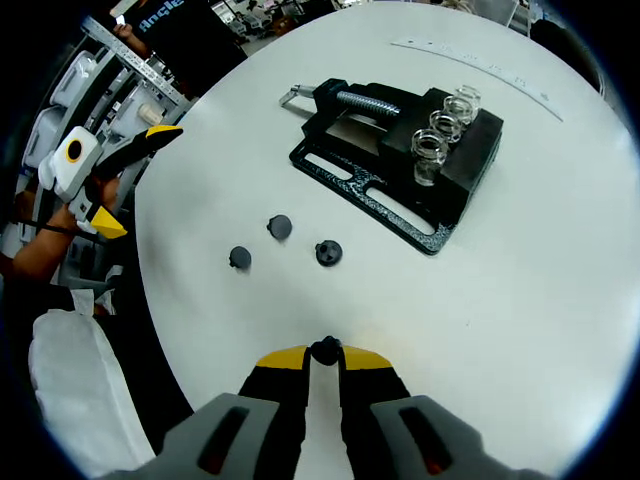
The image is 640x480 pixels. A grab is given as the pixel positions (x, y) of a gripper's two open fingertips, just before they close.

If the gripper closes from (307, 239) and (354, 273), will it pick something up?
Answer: Yes

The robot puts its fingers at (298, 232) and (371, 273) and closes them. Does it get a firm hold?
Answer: Yes

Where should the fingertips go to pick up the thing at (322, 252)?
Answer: [[321, 280], [337, 227]]

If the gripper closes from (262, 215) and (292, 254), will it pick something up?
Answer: Yes

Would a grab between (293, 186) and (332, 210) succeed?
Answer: No

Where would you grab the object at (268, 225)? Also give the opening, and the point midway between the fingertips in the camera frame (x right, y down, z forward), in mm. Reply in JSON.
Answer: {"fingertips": [[268, 247], [296, 207]], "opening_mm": 40, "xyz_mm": [-34, -15, 167]}

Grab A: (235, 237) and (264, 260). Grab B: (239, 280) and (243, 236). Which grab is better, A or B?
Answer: B

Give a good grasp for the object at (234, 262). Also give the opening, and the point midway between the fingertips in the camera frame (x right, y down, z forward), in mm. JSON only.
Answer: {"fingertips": [[229, 236], [259, 287]], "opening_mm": 63, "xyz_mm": [-70, 11, 173]}

